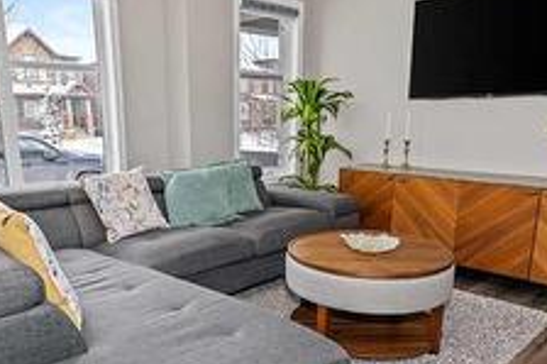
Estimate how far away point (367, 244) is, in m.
2.59
